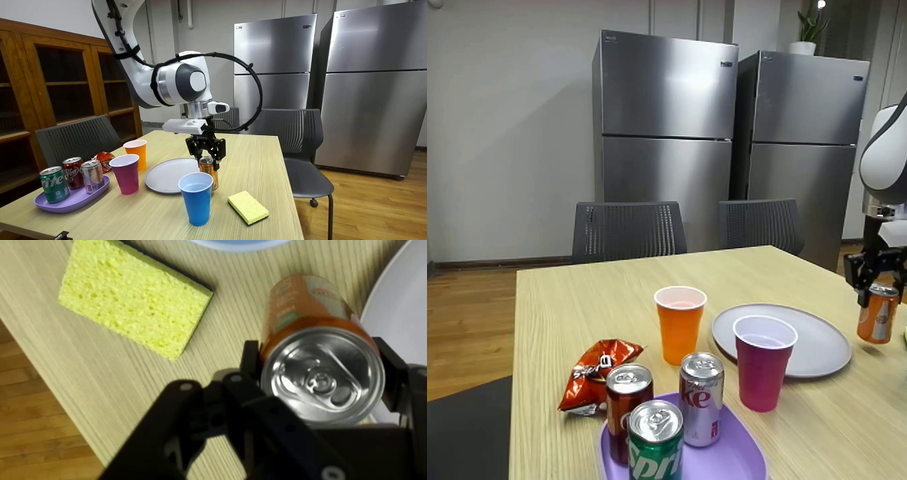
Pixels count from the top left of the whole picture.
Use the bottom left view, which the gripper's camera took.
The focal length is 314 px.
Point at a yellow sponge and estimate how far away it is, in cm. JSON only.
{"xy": [136, 291], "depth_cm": 24.7}
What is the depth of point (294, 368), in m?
0.139
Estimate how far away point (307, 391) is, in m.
0.140
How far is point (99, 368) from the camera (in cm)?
30.4
